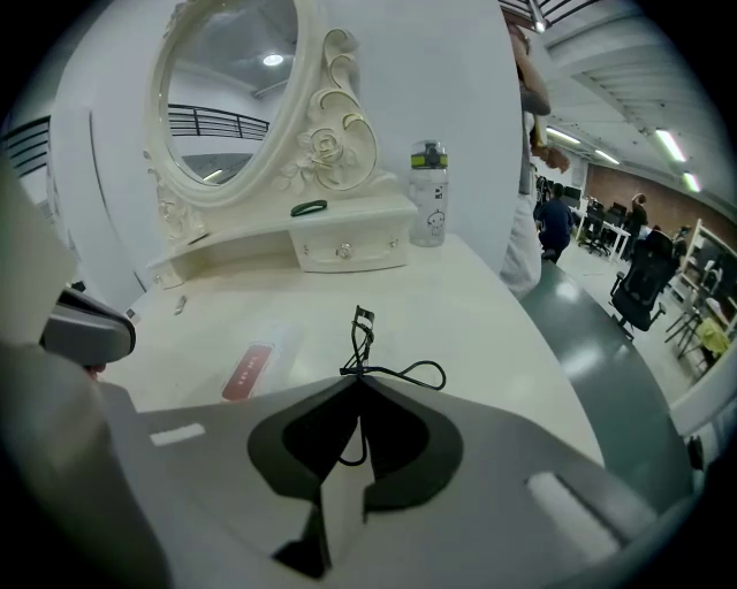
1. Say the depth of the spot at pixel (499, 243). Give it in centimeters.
35.1 centimeters
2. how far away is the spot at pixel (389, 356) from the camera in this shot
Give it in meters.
0.136 meters
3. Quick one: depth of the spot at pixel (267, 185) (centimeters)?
29.1 centimeters
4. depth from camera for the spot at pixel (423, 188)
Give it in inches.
9.9 inches
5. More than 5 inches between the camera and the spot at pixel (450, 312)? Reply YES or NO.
YES
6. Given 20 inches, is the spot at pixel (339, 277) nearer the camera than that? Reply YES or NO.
YES
